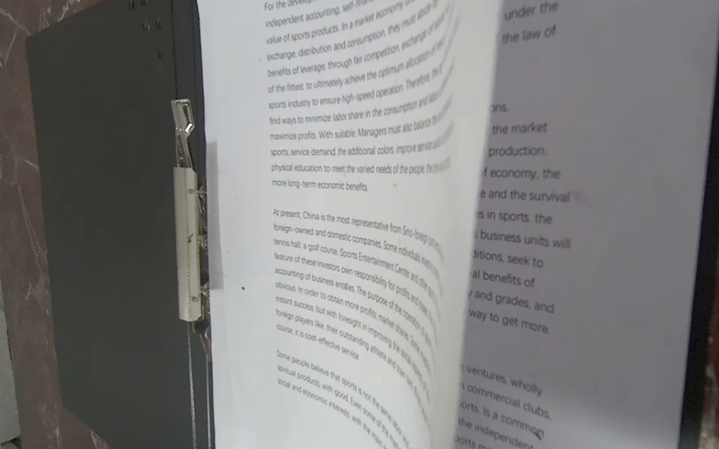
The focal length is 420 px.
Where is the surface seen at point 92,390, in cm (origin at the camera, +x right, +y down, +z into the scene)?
(-21.5, 12.9, 38.1)

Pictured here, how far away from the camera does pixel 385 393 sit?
6.64 inches

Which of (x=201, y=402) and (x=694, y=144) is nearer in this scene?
(x=694, y=144)

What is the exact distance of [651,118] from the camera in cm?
9.8

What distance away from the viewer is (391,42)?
0.154 m

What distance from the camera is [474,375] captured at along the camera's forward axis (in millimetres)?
139

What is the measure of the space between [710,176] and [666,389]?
5.3 cm

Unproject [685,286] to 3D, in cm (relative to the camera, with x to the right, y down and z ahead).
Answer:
(8.4, 1.5, 9.5)

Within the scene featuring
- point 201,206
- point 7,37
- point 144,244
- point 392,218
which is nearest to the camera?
point 392,218

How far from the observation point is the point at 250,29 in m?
0.204

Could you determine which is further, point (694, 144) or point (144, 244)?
point (144, 244)

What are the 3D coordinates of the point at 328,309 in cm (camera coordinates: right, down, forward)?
(-1.2, 3.5, 18.6)

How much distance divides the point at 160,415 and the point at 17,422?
0.469m

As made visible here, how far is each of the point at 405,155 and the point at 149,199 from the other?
0.195m

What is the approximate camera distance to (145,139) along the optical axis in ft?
0.919

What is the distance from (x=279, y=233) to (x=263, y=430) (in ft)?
0.325

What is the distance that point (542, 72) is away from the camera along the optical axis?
0.381 feet

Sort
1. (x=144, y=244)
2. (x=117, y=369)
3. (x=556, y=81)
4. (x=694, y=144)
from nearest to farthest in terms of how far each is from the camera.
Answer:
(x=694, y=144) → (x=556, y=81) → (x=144, y=244) → (x=117, y=369)

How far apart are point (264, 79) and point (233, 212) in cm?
6.4

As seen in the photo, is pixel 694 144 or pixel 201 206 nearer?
pixel 694 144

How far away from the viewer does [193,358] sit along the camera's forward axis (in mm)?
266

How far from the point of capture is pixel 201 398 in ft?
0.866

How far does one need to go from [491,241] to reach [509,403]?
1.99 inches
